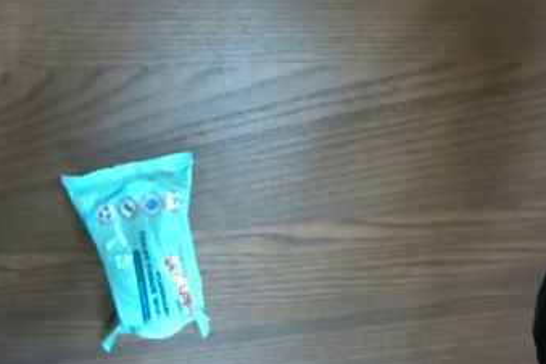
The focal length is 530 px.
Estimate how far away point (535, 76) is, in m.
0.444
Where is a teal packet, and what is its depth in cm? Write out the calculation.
Position in the image: (131, 197)
Endpoints: (126, 165), (161, 337)
Size in the image = sqrt((161 - 126)^2 + (337 - 165)^2) = 176 px
Actual size ≈ 11.7 cm
Distance = focal length * actual size / size in the image = 530 * 11.7 / 176 = 35.2 cm
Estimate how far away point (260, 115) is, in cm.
39.2
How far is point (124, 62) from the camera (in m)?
0.373
